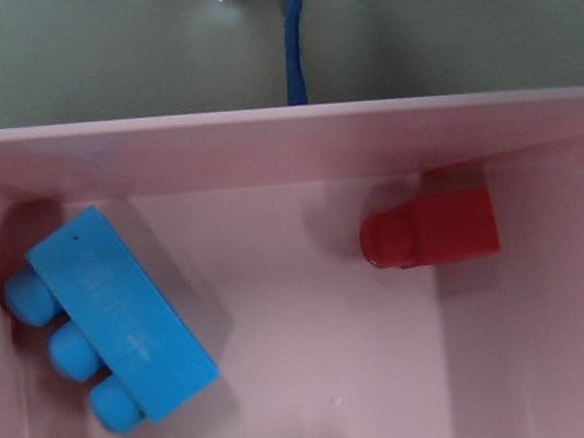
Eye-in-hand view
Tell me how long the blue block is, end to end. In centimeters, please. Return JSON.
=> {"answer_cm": 9}
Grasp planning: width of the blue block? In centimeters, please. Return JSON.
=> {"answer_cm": 6}
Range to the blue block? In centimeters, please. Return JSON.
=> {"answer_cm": 27}
